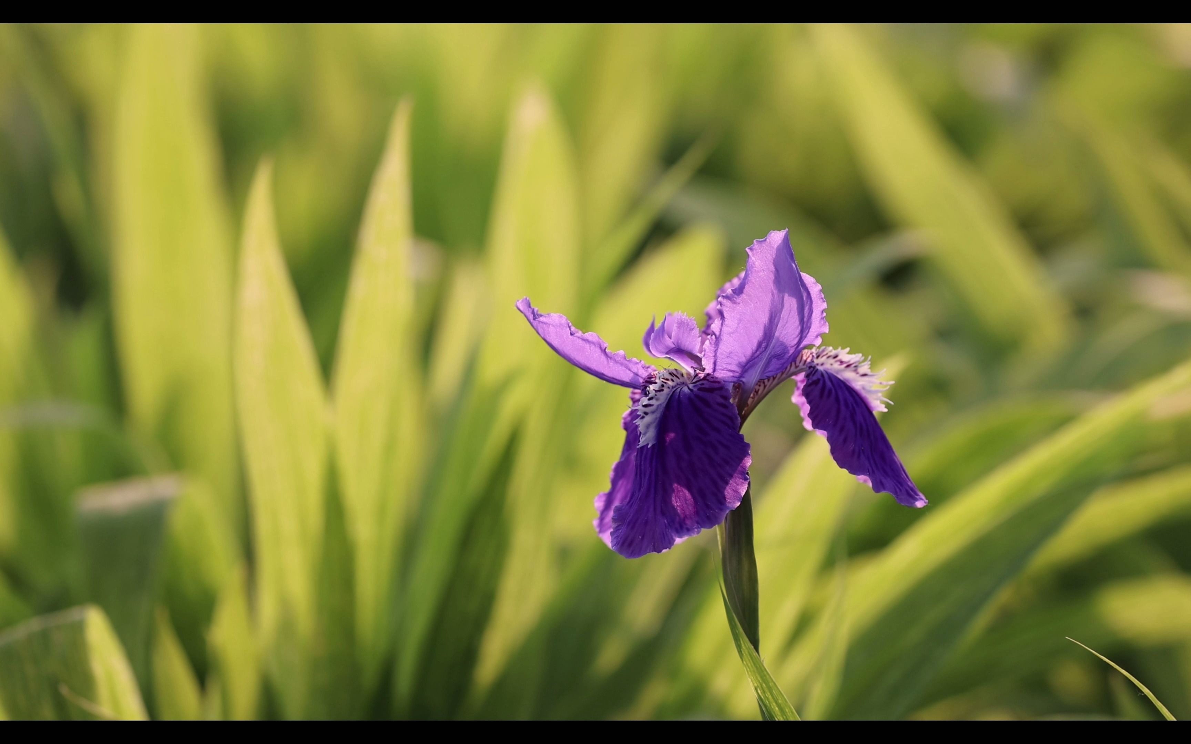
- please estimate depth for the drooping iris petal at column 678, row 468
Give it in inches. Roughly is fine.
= 11
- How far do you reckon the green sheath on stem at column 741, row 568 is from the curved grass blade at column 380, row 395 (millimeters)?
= 178
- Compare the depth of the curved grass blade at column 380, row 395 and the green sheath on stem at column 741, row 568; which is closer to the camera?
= green sheath on stem
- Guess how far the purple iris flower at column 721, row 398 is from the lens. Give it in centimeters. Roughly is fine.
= 28
